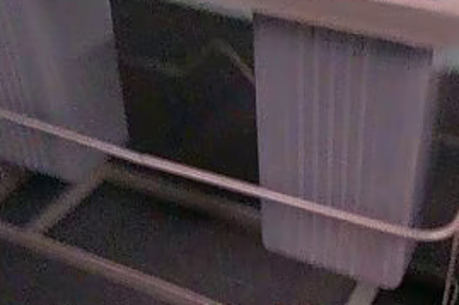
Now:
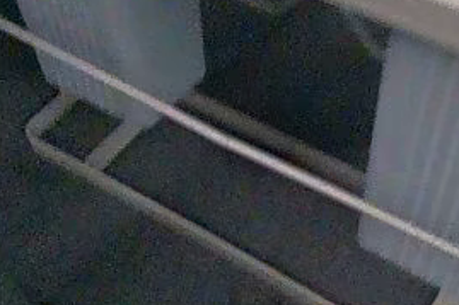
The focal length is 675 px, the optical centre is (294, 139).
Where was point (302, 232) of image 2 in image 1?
[226, 262]
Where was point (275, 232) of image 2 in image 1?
[202, 265]
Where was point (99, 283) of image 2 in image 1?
out of view
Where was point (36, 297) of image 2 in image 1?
out of view
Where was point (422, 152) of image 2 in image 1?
[297, 121]
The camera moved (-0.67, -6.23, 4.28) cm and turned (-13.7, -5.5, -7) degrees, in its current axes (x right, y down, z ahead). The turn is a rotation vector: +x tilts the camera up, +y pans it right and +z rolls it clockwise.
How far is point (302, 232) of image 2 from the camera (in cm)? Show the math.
Same point in image 1: (226, 262)
Lens distortion: small
Corrected for the turn = (226, 262) rotated by (13.7, 5.5, 7) degrees = (287, 94)
Shift in y = 94 − 232 = -138 px
Pixels from centre = 94 − 139 = -45 px
Depth = (focal length × move down − pixels from centre × move ahead) ÷ shift = (675 × (-6.23) − (-45) × 4.28) ÷ (-138) = (-4205.25 − (-192.6)) ÷ (-138) = -4012.65 ÷ (-138) = 29.1 cm
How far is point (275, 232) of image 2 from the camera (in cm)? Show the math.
Same point in image 1: (202, 265)
Lens distortion: small
Corrected for the turn = (202, 265) rotated by (13.7, 5.5, 7) degrees = (264, 94)
Shift in y = 94 − 232 = -138 px
Pixels from centre = 94 − 139 = -45 px
Depth = (focal length × move down − pixels from centre × move ahead) ÷ shift = (675 × (-6.23) − (-45) × 4.28) ÷ (-138) = (-4205.25 − (-192.6)) ÷ (-138) = -4012.65 ÷ (-138) = 29.1 cm
